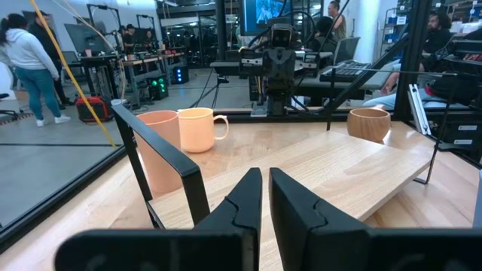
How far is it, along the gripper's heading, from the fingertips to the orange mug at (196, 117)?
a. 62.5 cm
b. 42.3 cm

b

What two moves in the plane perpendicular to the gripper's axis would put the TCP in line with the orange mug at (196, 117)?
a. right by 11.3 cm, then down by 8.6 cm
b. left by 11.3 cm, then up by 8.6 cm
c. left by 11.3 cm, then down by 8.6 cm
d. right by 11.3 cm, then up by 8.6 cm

c

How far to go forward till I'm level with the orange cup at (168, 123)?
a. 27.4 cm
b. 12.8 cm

a

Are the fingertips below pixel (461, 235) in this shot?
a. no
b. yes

a

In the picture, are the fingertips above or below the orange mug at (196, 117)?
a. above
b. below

b

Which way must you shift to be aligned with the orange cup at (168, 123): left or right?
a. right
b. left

b

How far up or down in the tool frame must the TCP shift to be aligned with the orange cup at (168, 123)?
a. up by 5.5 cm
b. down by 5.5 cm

b

